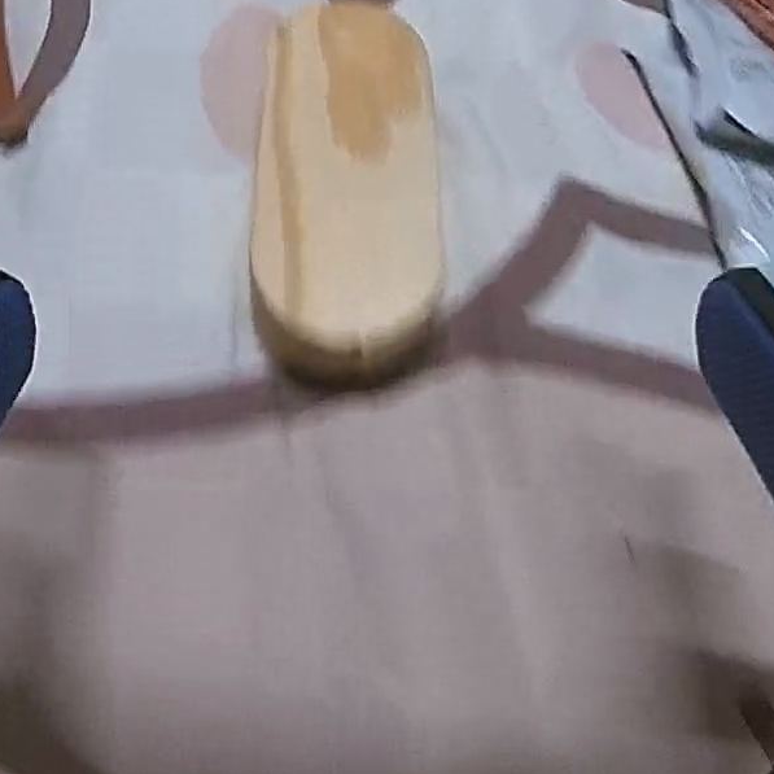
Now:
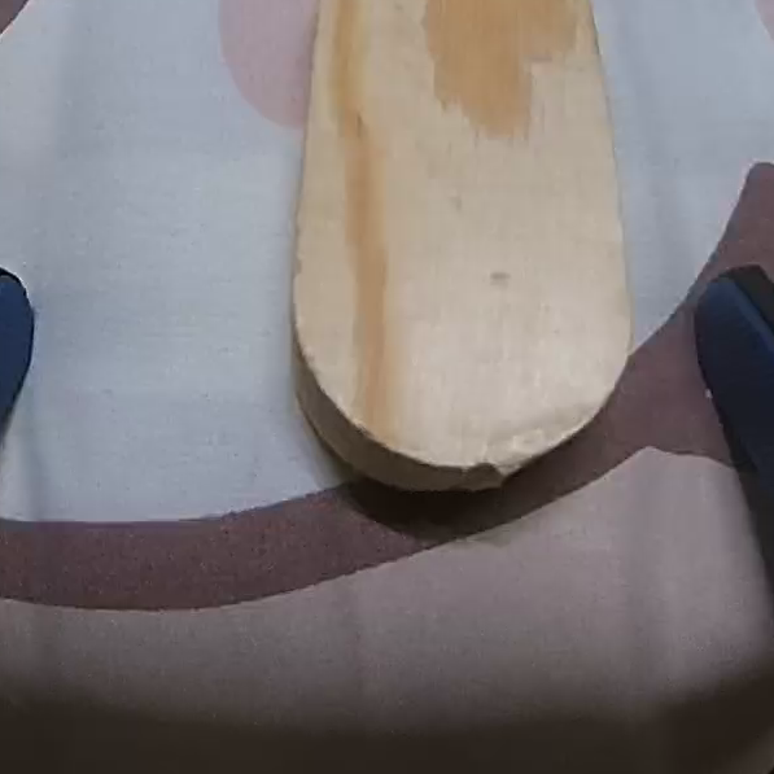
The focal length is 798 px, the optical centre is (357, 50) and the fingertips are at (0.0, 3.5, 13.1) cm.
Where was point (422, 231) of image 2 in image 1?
[322, 217]
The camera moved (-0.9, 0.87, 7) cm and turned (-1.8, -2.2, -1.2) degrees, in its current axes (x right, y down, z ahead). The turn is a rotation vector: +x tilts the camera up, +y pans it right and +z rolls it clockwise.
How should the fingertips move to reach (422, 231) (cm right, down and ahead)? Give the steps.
Match in image 1: (322, 217)
Lens distortion: small
Without the rotation = (322, 217) rotated by (1.8, 2.2, 1.2) degrees = (350, 190)
Disparity in x = 350 − 422 = -72 px
Pixels from centre = 350 − 357 = -7 px
Depth = (focal length × move right − pixels from centre × move ahead) / disparity = (798 × (-0.9) − (-7) × 7) / (-72) = (-718.2 − (-49)) / (-72) = -669.2 / (-72) = 9.3 cm
Right of the camera = (x − centre x) × depth / focal length = (422 − 357) × 9.3 / 798 = 0.8 cm
Down from the camera = (y − centre y) × depth / focal length = (231 − 50) × 9.3 / 798 = 2.1 cm
From the fingertips = (right, down, depth) − fingertips = (0.8, 2.1, 9.3) − (0.0, 3.5, 13.1) = (0.8, -1.4, -3.8) cm
Would the fingertips close on that exact spot? no
